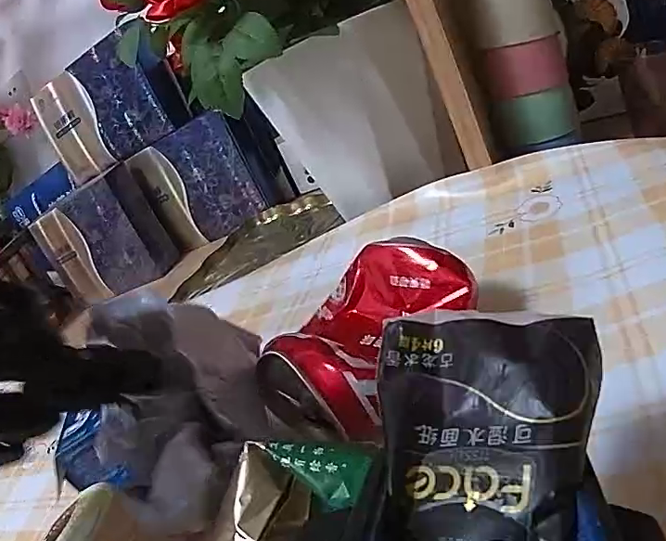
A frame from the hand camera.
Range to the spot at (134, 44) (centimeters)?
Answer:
43 centimetres
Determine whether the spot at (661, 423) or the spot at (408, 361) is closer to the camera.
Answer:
the spot at (408, 361)
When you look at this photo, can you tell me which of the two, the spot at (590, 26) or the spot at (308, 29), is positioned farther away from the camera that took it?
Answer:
the spot at (590, 26)
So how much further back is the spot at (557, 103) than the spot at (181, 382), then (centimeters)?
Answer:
20 centimetres
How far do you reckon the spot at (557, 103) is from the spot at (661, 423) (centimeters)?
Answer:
32 centimetres
